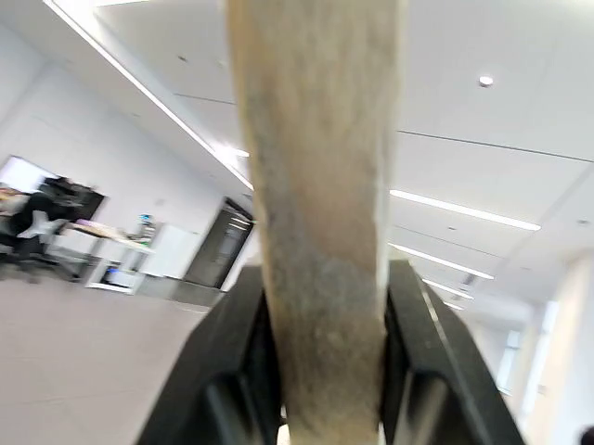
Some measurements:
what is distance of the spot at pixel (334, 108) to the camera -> 5.0 cm
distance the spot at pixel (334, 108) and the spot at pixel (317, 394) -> 6.0 cm
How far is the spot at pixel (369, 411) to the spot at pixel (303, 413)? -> 1.5 cm
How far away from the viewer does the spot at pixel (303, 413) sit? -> 6.6 cm
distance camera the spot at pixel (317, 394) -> 6.3 cm
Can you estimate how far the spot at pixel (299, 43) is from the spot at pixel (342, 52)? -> 0.8 cm
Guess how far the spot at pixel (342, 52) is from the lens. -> 4.8 cm
